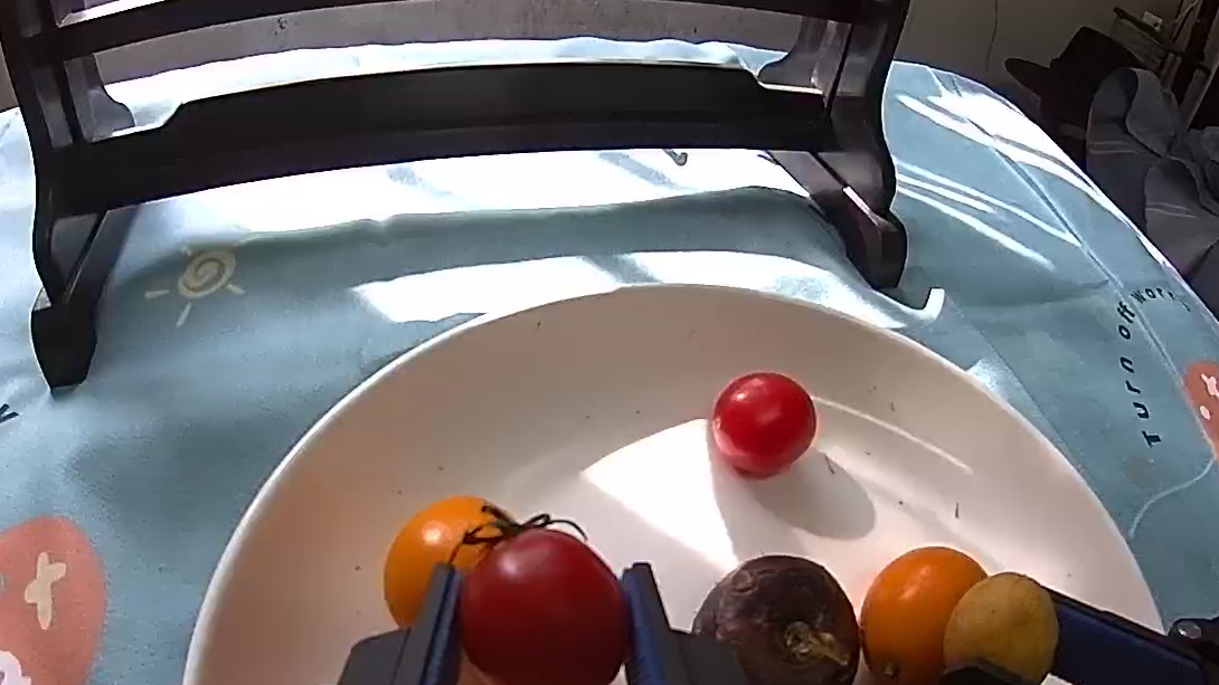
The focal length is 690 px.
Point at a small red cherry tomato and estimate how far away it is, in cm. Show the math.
Position in the image: (763, 425)
Opposite edges: (723, 460), (799, 384)
Size in pixels = sqrt((799 - 723)^2 + (460 - 384)^2) = 107 px
Real size: about 3.1 cm
Distance from the camera = focal length * real size / size in pixels = 690 * 3.1 / 107 = 20.0 cm
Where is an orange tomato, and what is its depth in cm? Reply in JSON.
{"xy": [914, 615], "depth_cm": 13.6}
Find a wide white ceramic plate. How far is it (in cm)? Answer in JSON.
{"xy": [270, 592], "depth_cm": 14.1}
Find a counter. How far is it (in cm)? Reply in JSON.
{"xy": [113, 369], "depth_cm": 20.9}
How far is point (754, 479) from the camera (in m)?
0.197
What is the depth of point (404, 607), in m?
0.140
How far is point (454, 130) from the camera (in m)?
0.261
